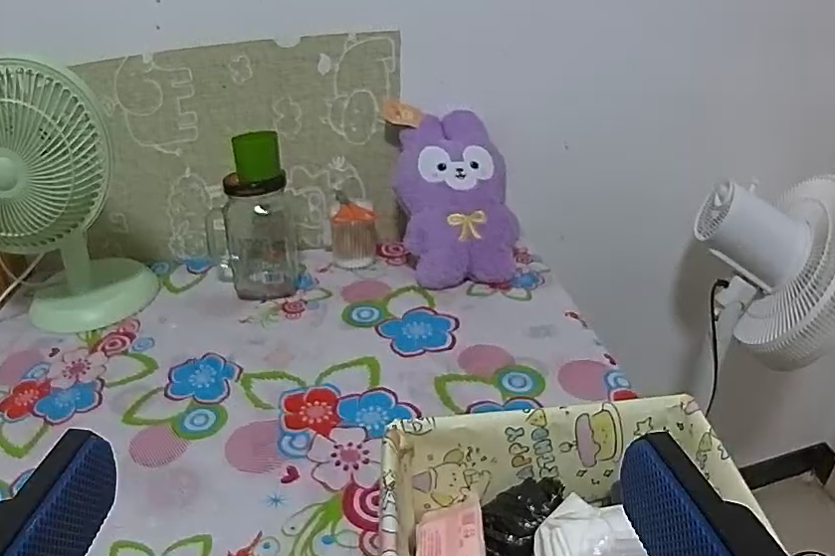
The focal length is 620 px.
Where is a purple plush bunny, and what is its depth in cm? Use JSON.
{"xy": [462, 233], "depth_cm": 68.7}
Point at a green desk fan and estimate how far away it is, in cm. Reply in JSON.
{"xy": [14, 134], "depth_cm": 51.6}
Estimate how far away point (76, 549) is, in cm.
8.7
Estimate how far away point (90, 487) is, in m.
0.095
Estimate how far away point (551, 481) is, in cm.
34.1
